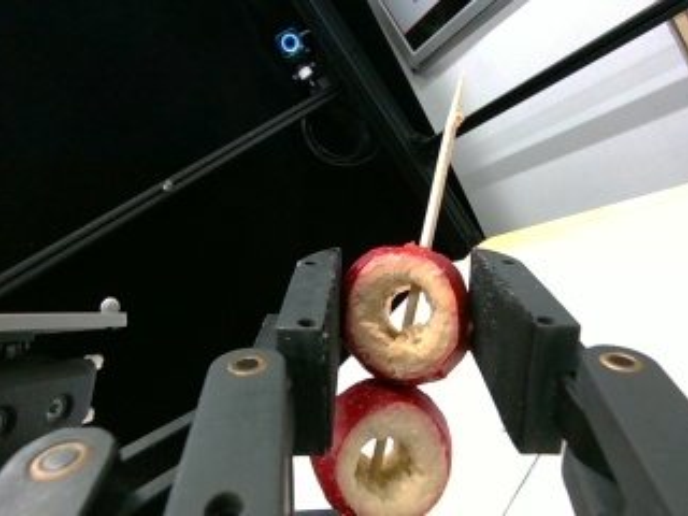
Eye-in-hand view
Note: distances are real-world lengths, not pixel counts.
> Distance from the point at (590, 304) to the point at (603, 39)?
909 mm
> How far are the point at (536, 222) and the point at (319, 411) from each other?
1807 mm
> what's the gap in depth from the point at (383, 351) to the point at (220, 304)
1229 mm
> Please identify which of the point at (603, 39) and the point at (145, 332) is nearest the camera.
The point at (603, 39)
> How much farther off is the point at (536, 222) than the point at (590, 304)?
1380 mm
